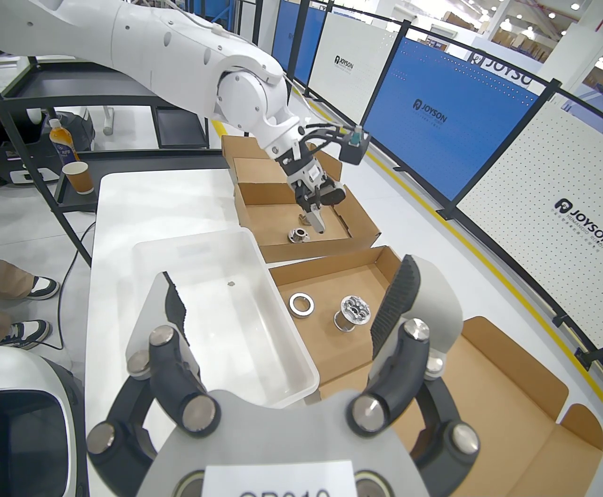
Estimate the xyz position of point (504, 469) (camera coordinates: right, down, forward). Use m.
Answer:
(0.230, 0.252, 0.233)

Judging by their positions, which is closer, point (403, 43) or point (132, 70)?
point (132, 70)

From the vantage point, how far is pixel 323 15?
153.4 cm

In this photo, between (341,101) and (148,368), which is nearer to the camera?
(148,368)

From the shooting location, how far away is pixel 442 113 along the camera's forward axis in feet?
3.774

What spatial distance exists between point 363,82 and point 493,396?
1757mm

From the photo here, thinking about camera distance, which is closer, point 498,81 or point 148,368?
point 148,368

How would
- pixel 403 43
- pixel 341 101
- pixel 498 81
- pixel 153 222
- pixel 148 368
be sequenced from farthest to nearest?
pixel 341 101
pixel 403 43
pixel 498 81
pixel 153 222
pixel 148 368

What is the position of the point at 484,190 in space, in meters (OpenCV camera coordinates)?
(0.863, -0.277, 1.044)

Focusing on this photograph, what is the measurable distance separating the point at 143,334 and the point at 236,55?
0.349 meters

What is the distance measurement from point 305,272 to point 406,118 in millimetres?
1317

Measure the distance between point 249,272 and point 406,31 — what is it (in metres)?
1.626

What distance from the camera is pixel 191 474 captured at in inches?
1.87

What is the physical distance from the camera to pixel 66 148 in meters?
0.572

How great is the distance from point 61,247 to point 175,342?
55.54 inches

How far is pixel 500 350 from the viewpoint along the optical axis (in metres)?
0.342

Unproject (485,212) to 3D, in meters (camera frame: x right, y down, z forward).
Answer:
(0.869, -0.176, 1.050)

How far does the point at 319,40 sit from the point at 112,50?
1937 millimetres

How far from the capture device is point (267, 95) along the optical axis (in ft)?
1.029

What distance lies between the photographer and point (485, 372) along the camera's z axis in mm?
330

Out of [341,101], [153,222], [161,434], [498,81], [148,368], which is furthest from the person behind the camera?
[341,101]

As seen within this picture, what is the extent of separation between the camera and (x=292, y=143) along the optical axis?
360mm

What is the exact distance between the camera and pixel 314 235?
21.86 inches
